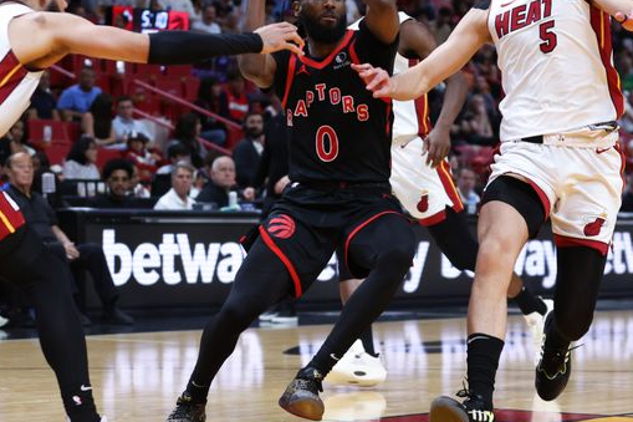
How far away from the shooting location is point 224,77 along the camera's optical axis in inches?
752

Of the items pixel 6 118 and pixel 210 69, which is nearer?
pixel 6 118

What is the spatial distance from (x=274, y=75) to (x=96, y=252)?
6117 mm

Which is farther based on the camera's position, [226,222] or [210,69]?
[210,69]

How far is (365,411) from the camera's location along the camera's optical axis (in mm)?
6621

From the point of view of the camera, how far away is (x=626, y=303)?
52.4 feet

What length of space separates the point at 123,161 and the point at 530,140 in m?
8.02

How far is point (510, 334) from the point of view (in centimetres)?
1152

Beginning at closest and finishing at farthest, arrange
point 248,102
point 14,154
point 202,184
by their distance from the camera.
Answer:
1. point 14,154
2. point 202,184
3. point 248,102

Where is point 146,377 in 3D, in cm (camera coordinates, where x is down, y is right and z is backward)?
(96, -98, -806)

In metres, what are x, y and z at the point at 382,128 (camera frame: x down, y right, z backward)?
(-0.37, 0.30, -6.25)

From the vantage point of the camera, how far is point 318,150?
20.2 ft

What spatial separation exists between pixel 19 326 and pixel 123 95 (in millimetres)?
5292

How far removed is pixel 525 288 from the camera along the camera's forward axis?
29.1 feet

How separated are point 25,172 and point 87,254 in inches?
42.9

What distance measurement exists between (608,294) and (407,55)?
393 inches

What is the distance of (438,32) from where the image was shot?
22.0 meters

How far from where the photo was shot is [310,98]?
244 inches

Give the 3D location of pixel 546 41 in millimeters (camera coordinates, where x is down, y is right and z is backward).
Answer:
(-702, 955, -5766)

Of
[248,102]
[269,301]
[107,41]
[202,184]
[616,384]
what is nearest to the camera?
[107,41]

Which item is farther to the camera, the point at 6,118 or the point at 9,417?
the point at 9,417

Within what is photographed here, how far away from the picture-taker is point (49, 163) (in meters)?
14.5

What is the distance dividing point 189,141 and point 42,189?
11.5 ft
